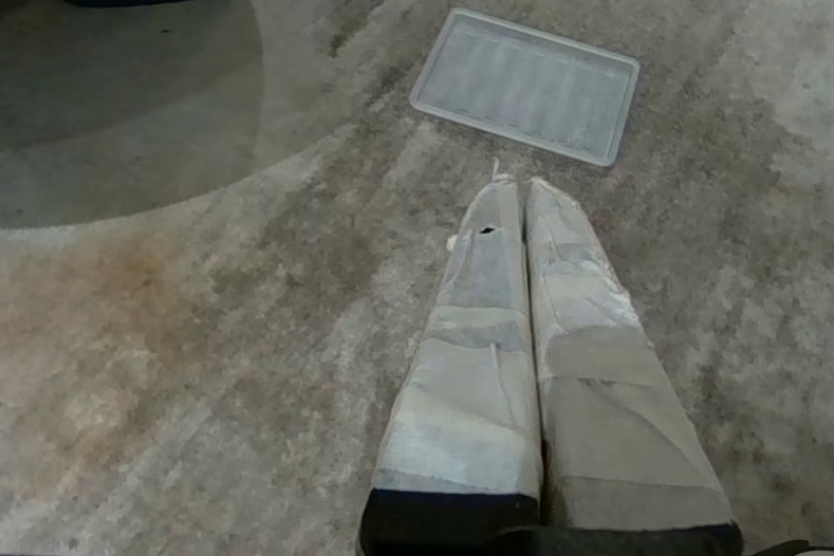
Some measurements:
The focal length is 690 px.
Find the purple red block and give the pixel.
purple red block not found
